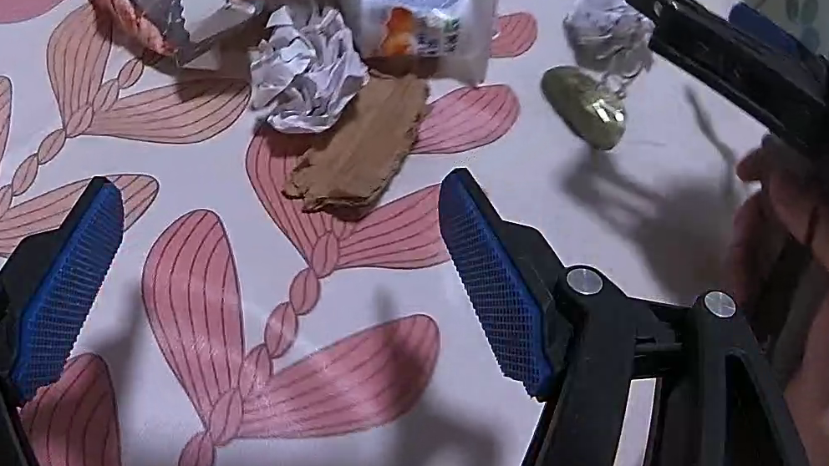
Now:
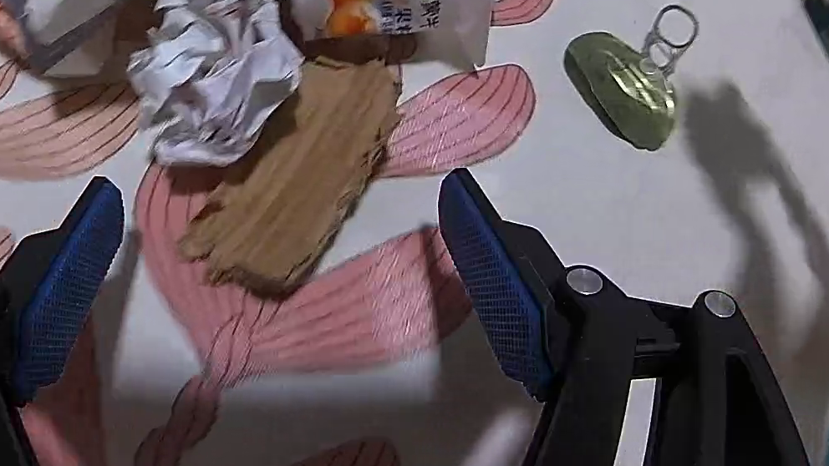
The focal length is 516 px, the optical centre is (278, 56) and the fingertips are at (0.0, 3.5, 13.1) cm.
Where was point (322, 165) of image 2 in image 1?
[379, 139]
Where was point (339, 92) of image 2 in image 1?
[385, 94]
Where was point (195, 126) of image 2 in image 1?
[300, 105]
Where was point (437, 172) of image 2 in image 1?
[449, 153]
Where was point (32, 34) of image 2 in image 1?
[183, 35]
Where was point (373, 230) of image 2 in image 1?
[412, 184]
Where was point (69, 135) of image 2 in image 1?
[192, 114]
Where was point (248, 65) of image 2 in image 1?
[342, 65]
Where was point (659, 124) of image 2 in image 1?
[611, 132]
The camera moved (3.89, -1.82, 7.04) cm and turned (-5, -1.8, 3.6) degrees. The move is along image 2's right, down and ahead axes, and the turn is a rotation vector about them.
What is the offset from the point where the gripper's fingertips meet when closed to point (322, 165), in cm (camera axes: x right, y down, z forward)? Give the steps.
Same point in image 1: (379, 139)
Lens distortion: small
Without the rotation = (379, 139) rotated by (5, 1.8, -3.6) degrees = (398, 87)
Disparity in y = 87 − 165 = -78 px
Pixels from centre = 87 − 56 = 31 px
Depth = (focal length × move down − pixels from centre × move ahead) ÷ disparity = (516 × (-1.82) − 31 × 7.04) ÷ (-78) = (-939.12 − 218.24) ÷ (-78) = -1157.36 ÷ (-78) = 14.8 cm
Right of the camera = (x − centre x) × depth ÷ focal length = (322 − 278) × 14.8 ÷ 516 = 1.3 cm
Down from the camera = (y − centre y) × depth ÷ focal length = (165 − 56) × 14.8 ÷ 516 = 3.1 cm
From the fingertips = (right, down, depth) − fingertips = (1.3, 3.1, 14.8) − (0.0, 3.5, 13.1) = (1.3, -0.4, 1.7) cm
Between the fingers? no
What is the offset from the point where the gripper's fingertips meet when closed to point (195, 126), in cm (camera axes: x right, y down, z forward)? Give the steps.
Same point in image 1: (300, 105)
Lens distortion: small
Without the rotation = (300, 105) rotated by (5, 1.8, -3.6) degrees = (318, 58)
Disparity in x = 318 − 195 = 123 px
Pixels from centre = 318 − 278 = 40 px
Depth = (focal length × move right − pixels from centre × move ahead) ÷ disparity = (516 × 3.89 − 40 × 7.04) ÷ 123 = (2007.24 − 281.6) ÷ 123 = 1725.64 ÷ 123 = 14.0 cm
Right of the camera = (x − centre x) × depth ÷ focal length = (195 − 278) × 14.0 ÷ 516 = -2.3 cm
Down from the camera = (y − centre y) × depth ÷ focal length = (126 − 56) × 14.0 ÷ 516 = 1.9 cm
From the fingertips = (right, down, depth) − fingertips = (-2.3, 1.9, 14.0) − (0.0, 3.5, 13.1) = (-2.3, -1.6, 0.9) cm
Between the fingers? maybe
